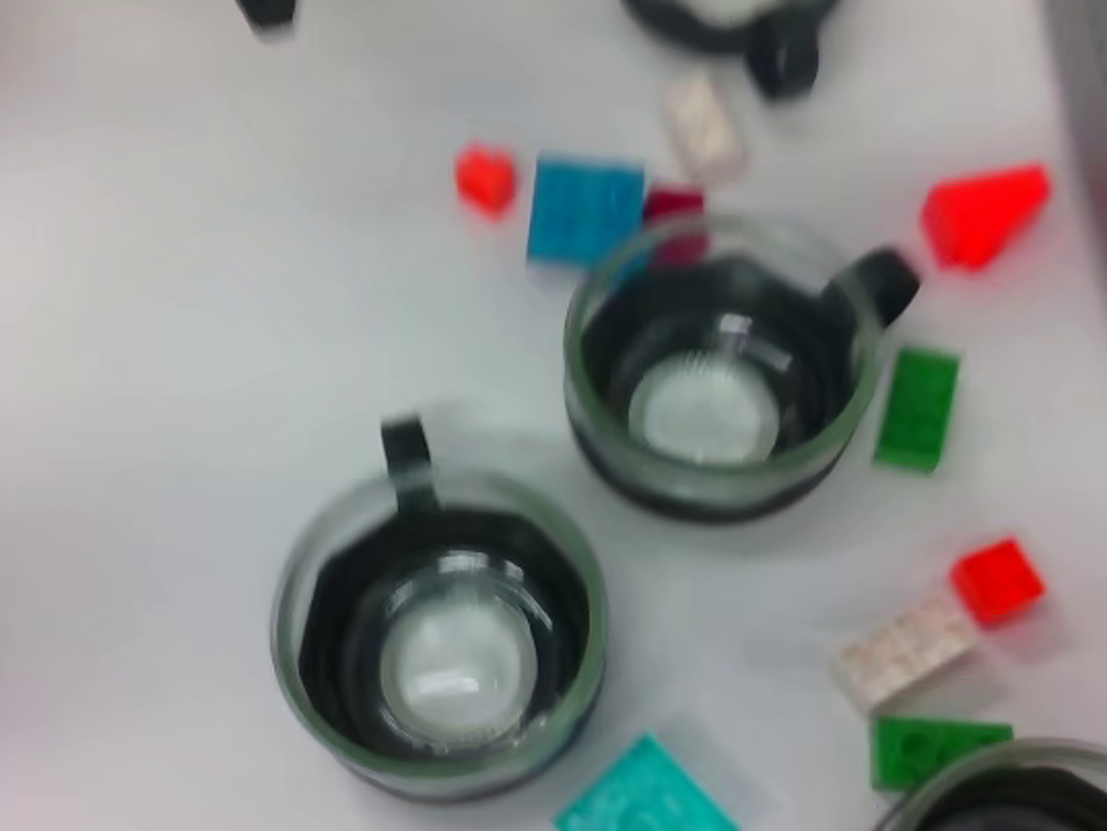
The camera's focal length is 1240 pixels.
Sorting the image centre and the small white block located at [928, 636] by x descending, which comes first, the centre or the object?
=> the object
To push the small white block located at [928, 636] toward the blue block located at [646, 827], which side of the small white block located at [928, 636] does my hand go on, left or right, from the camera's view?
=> right
